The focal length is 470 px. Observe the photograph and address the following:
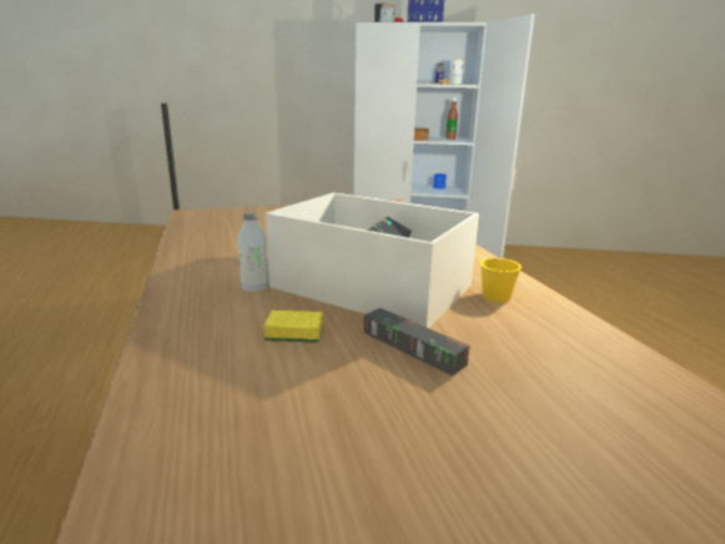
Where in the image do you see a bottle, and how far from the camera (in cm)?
[252, 253], 99.6 cm

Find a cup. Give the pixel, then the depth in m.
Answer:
(498,281), 0.973 m

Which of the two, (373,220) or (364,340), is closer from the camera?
(364,340)

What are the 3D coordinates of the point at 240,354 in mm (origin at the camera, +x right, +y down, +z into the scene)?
(-204, 138, 782)

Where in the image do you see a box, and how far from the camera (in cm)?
[417, 341], 77.1 cm

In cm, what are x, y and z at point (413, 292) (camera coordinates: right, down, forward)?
(9.4, 3.8, 86.3)

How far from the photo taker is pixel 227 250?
4.211ft

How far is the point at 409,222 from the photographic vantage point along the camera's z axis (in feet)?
3.633

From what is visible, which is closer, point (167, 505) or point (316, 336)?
point (167, 505)

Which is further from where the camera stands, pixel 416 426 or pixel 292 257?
pixel 292 257

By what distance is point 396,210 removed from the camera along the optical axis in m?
1.116

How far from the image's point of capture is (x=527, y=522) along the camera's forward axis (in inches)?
19.37

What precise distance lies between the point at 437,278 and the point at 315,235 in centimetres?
25.9

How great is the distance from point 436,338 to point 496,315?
22.7cm

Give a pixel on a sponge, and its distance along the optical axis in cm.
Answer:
[293,326], 81.6 cm

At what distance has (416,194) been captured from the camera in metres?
2.726

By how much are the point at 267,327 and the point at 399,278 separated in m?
0.254

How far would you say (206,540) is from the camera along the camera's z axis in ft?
1.520

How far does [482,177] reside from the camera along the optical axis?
256.0 cm

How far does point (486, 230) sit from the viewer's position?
258.8 cm

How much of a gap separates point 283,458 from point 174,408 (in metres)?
0.188
